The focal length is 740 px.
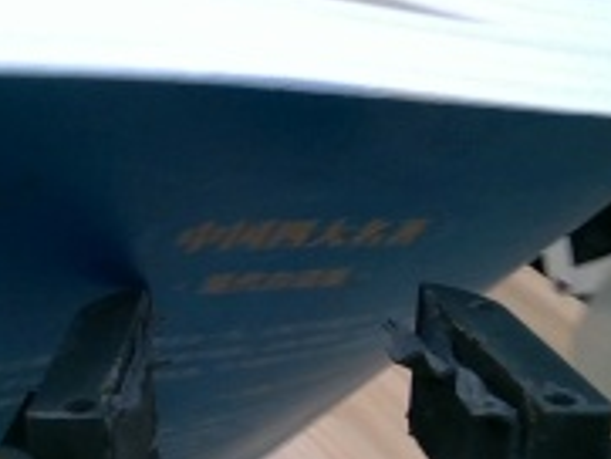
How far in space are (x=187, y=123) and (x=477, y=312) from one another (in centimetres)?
4.4

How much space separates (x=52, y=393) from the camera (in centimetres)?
7.0

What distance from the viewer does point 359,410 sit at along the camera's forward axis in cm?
37.4

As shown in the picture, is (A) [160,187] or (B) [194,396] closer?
(A) [160,187]

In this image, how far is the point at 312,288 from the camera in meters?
0.155

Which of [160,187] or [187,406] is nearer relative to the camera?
[160,187]

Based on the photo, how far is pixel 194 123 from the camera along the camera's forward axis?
3.75 inches

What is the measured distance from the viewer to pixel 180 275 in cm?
12.5

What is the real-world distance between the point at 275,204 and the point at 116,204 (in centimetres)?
2.9

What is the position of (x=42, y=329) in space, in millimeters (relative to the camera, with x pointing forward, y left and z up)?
(116, 43, -16)

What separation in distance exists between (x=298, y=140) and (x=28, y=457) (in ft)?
0.199

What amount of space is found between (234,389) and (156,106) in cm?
11.3

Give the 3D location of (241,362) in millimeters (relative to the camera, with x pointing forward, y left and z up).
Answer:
(173, 16, -32)

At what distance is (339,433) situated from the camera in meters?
0.354

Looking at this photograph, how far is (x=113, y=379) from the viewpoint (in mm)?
74

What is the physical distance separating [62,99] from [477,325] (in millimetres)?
56

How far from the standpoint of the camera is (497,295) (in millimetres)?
506

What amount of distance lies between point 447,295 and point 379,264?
59 mm

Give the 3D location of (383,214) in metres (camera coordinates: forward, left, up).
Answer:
(0.140, -0.014, 0.003)

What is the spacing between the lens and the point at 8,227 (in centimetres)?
9.3
